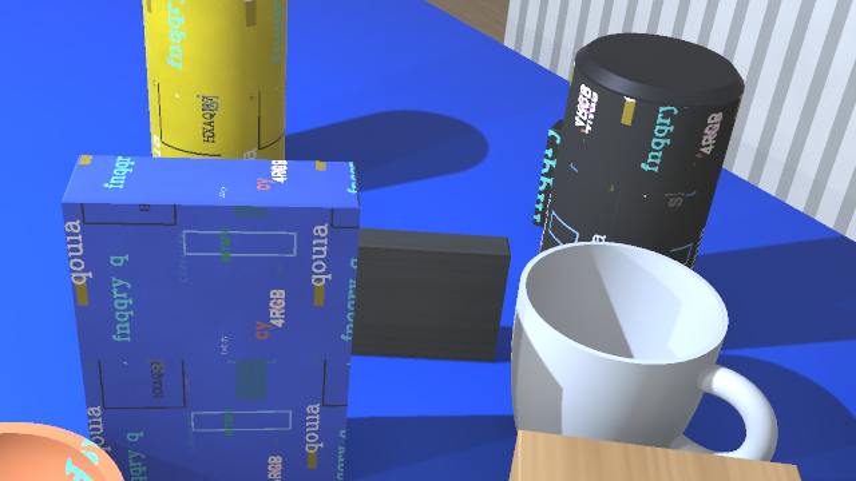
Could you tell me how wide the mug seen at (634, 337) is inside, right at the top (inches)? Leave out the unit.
2.7
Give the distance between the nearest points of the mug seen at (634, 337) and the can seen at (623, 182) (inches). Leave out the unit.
0.4
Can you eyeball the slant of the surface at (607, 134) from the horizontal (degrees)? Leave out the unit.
90
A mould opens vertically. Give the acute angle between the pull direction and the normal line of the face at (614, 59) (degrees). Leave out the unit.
0
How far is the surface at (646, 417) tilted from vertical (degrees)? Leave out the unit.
4
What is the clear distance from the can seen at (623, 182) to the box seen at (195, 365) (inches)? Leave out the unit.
4.3
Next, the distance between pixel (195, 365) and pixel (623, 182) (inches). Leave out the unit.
6.8
